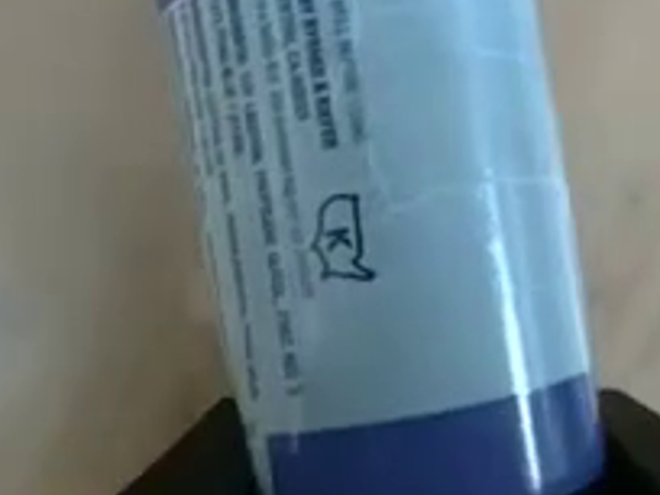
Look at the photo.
is the white label at (367,186) more distant from the lens than the spot at pixel (30,198)
Yes or no?
=> No.
What's the range from the camera to the spot at pixel (363,279)?
=> About 8.1 centimeters.
How far is the spot at pixel (499,273) from me, looking through this camera?
=> About 8.2 centimeters.
How far does the spot at pixel (202,33) lie from the point of view of this shot?
=> About 8.5 centimeters.
distance from camera to the spot at pixel (59,111)?
=> About 12.3 centimeters.
Where along the depth axis is the spot at pixel (179,234), counting from the camera?
=> About 12.5 centimeters.
